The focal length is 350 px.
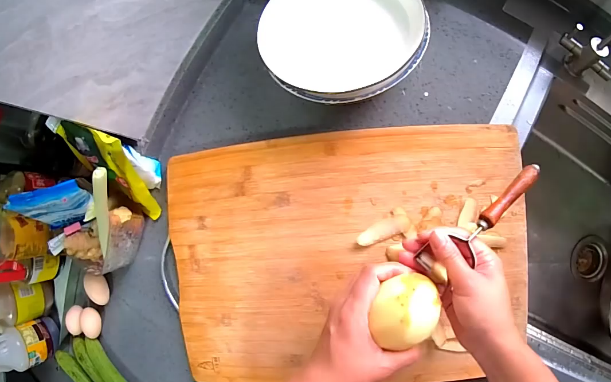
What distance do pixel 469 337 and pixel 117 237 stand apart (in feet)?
1.443

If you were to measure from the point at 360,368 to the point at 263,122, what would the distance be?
1.089 ft

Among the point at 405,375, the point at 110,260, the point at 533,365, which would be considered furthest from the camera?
the point at 110,260

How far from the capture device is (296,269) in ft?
1.423

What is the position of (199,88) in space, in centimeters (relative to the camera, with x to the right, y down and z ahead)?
(-16.4, -15.5, 50.2)

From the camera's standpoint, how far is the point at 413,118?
430mm

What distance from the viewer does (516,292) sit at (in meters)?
0.364

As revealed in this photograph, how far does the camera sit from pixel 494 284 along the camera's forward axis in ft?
0.879

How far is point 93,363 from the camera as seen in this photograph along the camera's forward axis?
19.41 inches

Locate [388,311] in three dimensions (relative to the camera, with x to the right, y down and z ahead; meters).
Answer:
(0.069, 0.102, 0.282)

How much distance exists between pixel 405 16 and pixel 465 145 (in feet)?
0.607

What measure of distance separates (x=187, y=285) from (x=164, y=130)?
0.741 feet

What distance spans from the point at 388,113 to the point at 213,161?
0.236 metres

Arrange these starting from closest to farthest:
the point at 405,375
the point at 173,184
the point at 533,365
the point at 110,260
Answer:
the point at 533,365, the point at 405,375, the point at 110,260, the point at 173,184

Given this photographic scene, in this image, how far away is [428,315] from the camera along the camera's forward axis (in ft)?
0.910

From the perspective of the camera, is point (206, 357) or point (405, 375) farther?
point (206, 357)

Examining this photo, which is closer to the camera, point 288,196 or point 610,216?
point 288,196

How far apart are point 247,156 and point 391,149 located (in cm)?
18.3

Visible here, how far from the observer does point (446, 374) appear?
379 millimetres

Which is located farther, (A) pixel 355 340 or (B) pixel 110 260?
(B) pixel 110 260

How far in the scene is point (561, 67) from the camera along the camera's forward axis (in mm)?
401

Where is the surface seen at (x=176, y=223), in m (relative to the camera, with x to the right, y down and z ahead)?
(-0.184, 0.040, 0.477)

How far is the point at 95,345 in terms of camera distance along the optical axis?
506mm
